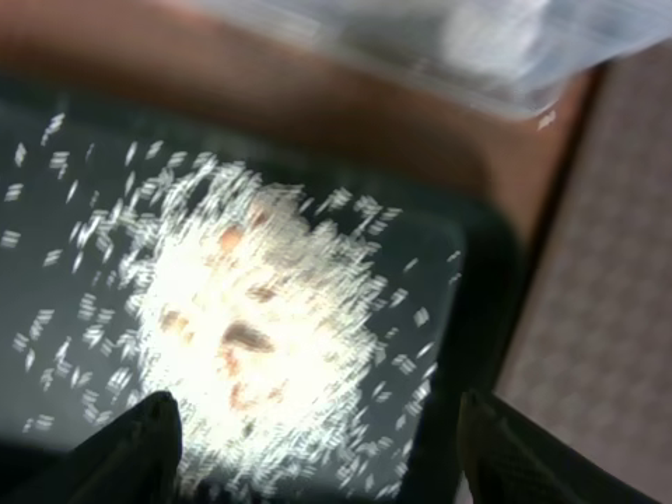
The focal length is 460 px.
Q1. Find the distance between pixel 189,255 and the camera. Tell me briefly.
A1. 0.216 metres from the camera.

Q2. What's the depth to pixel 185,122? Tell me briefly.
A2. Somewhere near 0.205 metres.

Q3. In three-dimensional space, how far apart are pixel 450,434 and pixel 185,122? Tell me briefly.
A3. Around 0.192 metres, point to point.

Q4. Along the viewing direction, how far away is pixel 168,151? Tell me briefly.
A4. I'd say 0.213 metres.

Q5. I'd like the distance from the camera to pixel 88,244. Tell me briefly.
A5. Somewhere near 0.211 metres.

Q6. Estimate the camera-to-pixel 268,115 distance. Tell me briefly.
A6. 0.221 metres, roughly.

